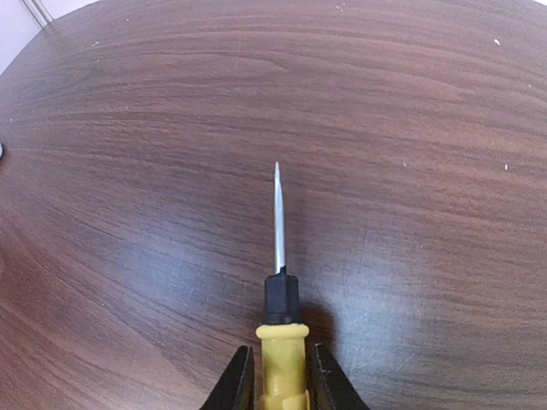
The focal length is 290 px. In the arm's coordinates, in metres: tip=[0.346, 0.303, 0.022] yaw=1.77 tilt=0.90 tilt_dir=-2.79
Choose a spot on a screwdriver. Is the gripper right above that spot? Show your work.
Screwdriver: at (281, 334)
Where the gripper would land: (282, 358)
Gap right in the image ~ 0.003 m
Gap up in the image ~ 0.009 m
Image right, in the arm's axes = (cos(yaw), sin(yaw)) = (cos(1.77), sin(1.77)) = (-0.198, 0.980)
Image up, in the arm's axes = (-sin(yaw), cos(yaw)) = (-0.980, -0.198)
Move = gap right * image right + gap up * image up = 0.003 * (-0.198, 0.980) + 0.009 * (-0.980, -0.198) = (-0.009, 0.001) m
New position = tip + move = (0.346, 0.303) + (-0.009, 0.001) = (0.337, 0.304) m
Distance to move = sqrt((-0.009)**2 + 0.001**2) = 0.009 m
Lined up (within 0.02 m)? 0.009 < 0.02, so yes
